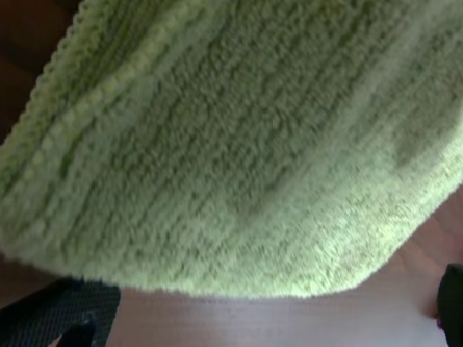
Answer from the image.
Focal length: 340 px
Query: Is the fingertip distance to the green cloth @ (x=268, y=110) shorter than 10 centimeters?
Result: Yes.
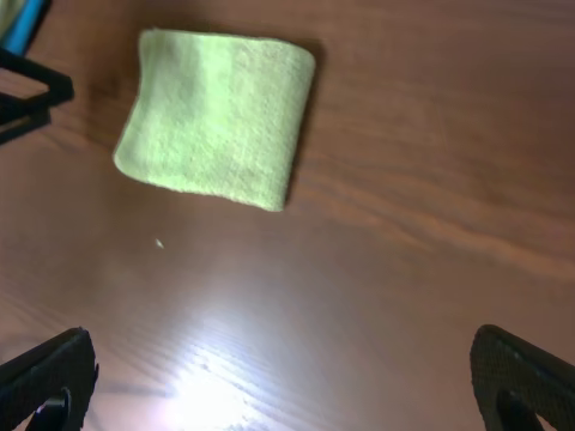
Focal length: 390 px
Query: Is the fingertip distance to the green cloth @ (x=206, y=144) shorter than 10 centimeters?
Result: No.
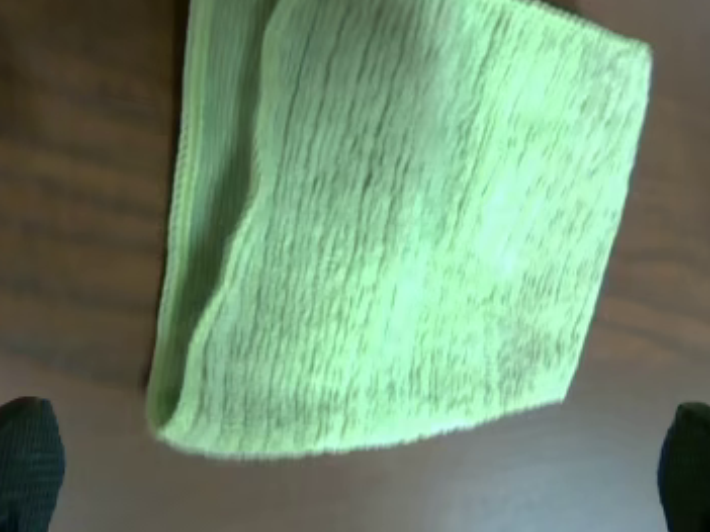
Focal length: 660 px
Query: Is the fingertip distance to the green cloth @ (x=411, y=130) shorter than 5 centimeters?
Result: No.
